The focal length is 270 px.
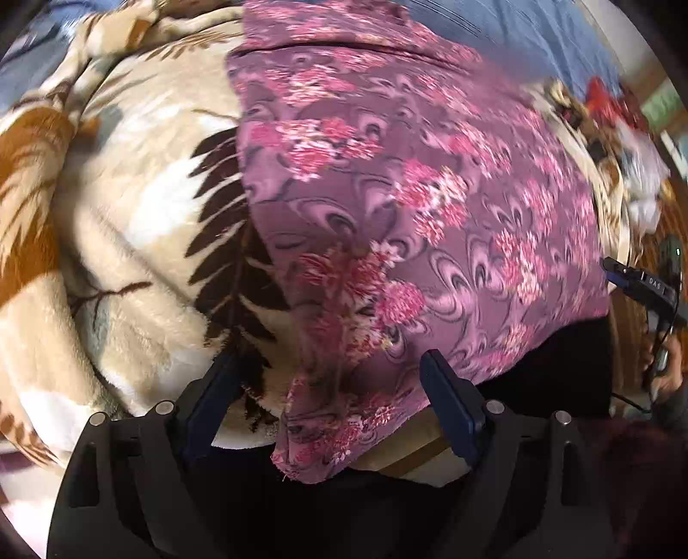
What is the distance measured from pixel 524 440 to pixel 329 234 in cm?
10.5

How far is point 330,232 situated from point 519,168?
0.172 metres

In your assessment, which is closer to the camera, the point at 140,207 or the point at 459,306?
the point at 140,207

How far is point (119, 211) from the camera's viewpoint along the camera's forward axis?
93 millimetres

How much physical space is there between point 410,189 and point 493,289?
2.89 inches

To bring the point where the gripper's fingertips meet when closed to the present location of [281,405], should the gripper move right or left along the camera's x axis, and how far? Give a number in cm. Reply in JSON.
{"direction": "left", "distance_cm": 2.0}

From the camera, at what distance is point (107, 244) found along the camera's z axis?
3.38 inches

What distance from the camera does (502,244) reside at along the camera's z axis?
0.137 m

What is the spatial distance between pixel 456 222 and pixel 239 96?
14.6 cm

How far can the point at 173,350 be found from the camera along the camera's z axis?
0.292 ft

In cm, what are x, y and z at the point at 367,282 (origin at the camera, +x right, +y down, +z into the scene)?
(1.5, 0.0, 11.1)

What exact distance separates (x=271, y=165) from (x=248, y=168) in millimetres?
10

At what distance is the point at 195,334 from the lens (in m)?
0.092

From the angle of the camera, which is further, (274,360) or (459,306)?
(459,306)

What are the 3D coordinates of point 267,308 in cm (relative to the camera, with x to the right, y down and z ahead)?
(-2.5, 1.0, 10.1)

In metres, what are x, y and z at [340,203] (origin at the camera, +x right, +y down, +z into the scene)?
(0.004, -0.035, 0.113)

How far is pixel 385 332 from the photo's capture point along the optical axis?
112 mm

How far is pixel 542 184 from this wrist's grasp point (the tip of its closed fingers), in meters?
0.217

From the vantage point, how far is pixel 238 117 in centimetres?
11.9

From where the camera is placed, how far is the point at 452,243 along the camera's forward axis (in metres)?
0.126

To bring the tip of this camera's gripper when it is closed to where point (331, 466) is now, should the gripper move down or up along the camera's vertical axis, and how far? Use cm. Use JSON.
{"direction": "down", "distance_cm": 5.4}

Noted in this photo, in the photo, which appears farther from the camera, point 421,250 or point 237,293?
point 421,250

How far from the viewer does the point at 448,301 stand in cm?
12.1

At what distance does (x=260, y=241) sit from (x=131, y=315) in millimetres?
64

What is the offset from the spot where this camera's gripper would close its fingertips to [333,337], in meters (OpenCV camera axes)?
(0.000, -0.012, -0.025)
